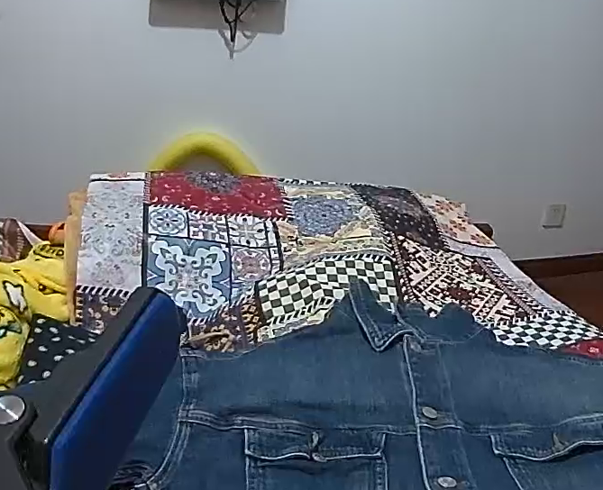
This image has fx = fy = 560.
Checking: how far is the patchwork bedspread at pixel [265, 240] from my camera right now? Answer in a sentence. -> The patchwork bedspread at pixel [265, 240] appears at a camera distance of 0.900 m.
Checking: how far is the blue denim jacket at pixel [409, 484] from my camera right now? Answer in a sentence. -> The blue denim jacket at pixel [409, 484] appears at a camera distance of 0.442 m.
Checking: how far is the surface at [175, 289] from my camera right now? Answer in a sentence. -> The surface at [175, 289] appears at a camera distance of 0.806 m.
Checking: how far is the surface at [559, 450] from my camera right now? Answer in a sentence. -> The surface at [559, 450] appears at a camera distance of 0.464 m.
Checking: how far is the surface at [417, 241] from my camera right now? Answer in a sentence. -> The surface at [417, 241] appears at a camera distance of 0.931 m.
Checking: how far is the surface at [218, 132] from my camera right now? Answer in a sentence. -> The surface at [218, 132] appears at a camera distance of 1.682 m.
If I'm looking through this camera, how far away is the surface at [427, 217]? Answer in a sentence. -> From the lens, the surface at [427, 217] is about 1.019 m away.
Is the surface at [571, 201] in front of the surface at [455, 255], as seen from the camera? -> No
